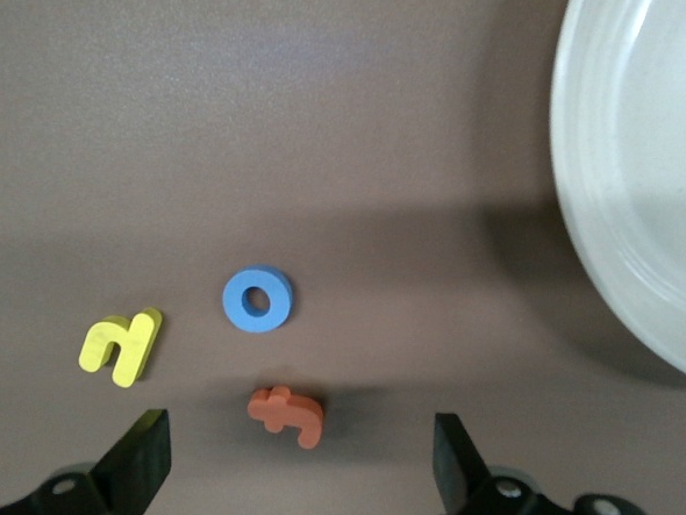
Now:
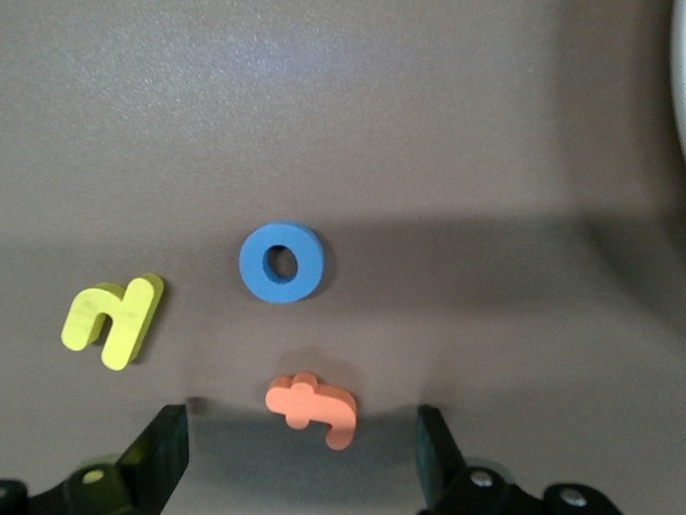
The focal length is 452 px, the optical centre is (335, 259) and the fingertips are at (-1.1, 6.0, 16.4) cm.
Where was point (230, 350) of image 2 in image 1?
[218, 368]
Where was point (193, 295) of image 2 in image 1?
[186, 324]
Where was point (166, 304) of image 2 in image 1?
[164, 332]
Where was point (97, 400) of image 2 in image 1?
[109, 411]
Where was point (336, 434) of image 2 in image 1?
[306, 436]
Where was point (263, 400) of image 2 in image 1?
[245, 408]
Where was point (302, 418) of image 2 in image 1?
[277, 424]
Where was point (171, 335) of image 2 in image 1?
[169, 357]
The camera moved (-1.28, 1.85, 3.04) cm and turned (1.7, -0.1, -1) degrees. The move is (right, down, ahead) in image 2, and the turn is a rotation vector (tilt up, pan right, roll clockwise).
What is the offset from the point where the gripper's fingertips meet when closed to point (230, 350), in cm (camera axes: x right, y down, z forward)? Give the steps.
Match in image 1: (218, 368)
Lens distortion: small
With the camera's turn undone = (218, 368) rotated by (-1.7, 0.1, 1) degrees = (216, 380)
Parallax in y = 380 - 350 = 30 px
Pixels from centre = 380 - 259 = 121 px
Depth = (focal length * move down - pixels from centre * move ahead) / parallax = (452 * 1.85 - 121 * 3.04) / 30 = (836.2 - 367.84) / 30 = 468.36 / 30 = 15.6 cm
Right of the camera = (x - centre x) * depth / focal length = (230 - 335) * 15.6 / 452 = -3.6 cm
Down from the camera = (y - centre y) * depth / focal length = (350 - 259) * 15.6 / 452 = 3.1 cm
From the fingertips = (right, down, depth) - fingertips = (-3.6, 3.1, 15.6) - (-1.1, 6.0, 16.4) = (-2.5, -2.9, -0.8) cm
Between the fingers? no
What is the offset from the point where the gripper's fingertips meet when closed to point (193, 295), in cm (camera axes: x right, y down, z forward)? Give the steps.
Match in image 1: (186, 324)
Lens distortion: small
With the camera's turn undone = (186, 324) rotated by (-1.7, 0.1, 1) degrees = (185, 335)
Parallax in y = 335 - 295 = 40 px
Pixels from centre = 335 - 259 = 76 px
Depth = (focal length * move down - pixels from centre * move ahead) / parallax = (452 * 1.85 - 76 * 3.04) / 40 = (836.2 - 231.04) / 40 = 605.16 / 40 = 15.1 cm
Right of the camera = (x - centre x) * depth / focal length = (193 - 335) * 15.1 / 452 = -4.7 cm
Down from the camera = (y - centre y) * depth / focal length = (295 - 259) * 15.1 / 452 = 1.2 cm
From the fingertips = (right, down, depth) - fingertips = (-4.7, 1.2, 15.1) - (-1.1, 6.0, 16.4) = (-3.6, -4.8, -1.3) cm
Between the fingers? no
